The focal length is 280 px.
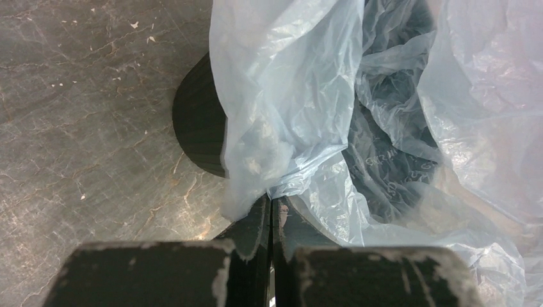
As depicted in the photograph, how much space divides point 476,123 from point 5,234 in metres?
0.456

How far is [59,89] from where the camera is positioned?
0.311 m

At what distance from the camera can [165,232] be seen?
1.241ft

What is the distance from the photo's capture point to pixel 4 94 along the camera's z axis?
284 mm

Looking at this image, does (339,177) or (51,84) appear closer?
(339,177)

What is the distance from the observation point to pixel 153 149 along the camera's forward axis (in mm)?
371

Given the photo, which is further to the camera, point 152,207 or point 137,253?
point 152,207

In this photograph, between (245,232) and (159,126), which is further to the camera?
(159,126)

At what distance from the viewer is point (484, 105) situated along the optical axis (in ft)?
0.681

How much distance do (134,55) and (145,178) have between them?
0.161 m

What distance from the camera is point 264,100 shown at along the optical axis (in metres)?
0.137

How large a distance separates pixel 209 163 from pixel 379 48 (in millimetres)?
247

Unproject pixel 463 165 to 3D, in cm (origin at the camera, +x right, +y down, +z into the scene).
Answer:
(15.6, 1.0, 22.8)

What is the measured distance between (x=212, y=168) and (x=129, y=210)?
117 mm

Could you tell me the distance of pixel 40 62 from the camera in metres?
0.302

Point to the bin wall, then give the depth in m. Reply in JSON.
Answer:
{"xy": [199, 131], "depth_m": 0.345}

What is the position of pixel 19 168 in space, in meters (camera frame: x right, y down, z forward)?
(-0.272, 0.015, 0.290)

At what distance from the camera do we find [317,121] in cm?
14.9
